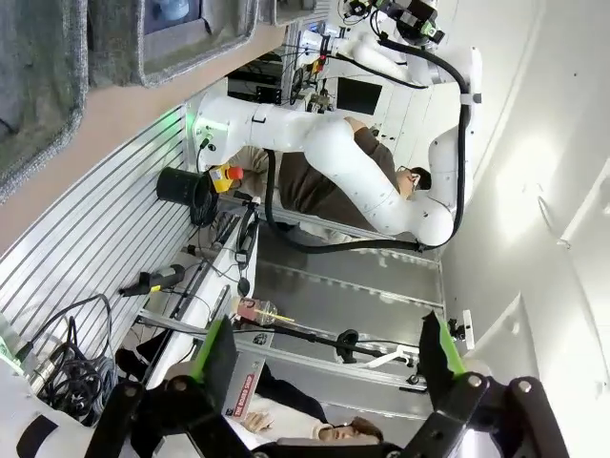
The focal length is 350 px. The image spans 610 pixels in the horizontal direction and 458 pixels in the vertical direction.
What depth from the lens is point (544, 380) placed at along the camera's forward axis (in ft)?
5.726

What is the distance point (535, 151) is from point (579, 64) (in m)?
0.888

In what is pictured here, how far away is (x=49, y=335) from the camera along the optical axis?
43.6cm

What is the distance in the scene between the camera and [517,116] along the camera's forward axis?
111.85 inches

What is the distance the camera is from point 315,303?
352.4 centimetres

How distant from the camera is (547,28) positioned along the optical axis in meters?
2.205

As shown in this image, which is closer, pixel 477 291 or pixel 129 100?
pixel 129 100

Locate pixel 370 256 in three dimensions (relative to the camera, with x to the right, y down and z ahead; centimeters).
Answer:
(74.0, 26.1, 405.4)

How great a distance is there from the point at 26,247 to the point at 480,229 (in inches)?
145.72

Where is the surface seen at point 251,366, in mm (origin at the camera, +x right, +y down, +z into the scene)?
(-176, 410, 1008)

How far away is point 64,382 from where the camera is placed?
45.8cm

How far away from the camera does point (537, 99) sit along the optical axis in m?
2.453

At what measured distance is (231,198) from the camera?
3.833ft

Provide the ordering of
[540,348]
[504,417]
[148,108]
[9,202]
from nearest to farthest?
1. [504,417]
2. [9,202]
3. [148,108]
4. [540,348]

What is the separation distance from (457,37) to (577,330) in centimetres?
274.2

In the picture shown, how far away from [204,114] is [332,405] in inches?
113.47

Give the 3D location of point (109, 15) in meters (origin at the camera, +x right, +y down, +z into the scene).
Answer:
(-0.160, -0.176, 0.205)

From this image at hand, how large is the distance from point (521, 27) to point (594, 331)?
110.75 inches

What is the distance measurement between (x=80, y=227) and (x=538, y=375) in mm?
2508

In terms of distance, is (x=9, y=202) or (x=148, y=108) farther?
(x=148, y=108)

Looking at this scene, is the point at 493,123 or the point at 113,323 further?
the point at 493,123

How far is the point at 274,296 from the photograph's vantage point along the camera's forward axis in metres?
3.563

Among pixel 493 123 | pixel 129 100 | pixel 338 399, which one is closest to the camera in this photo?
pixel 129 100
